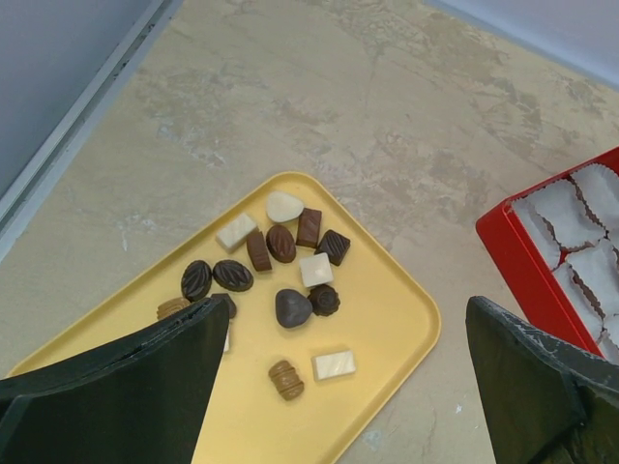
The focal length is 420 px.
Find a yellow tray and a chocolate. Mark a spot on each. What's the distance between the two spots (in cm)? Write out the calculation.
Yellow tray: pixel (259, 429), depth ~ 33.4 cm
Chocolate: pixel (231, 273), depth ~ 35.6 cm
Offset across the image ~ 12.8 cm
Depth offset = 35.6 - 33.4 = 2.2 cm
Distance = sqrt(offset across the image**2 + depth offset**2) = sqrt(12.8**2 + 2.2**2) = 13.0 cm
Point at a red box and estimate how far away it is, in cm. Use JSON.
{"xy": [513, 250], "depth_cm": 40.7}
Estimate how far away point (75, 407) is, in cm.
7.0
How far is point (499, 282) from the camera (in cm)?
43.4
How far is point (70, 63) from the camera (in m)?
0.408
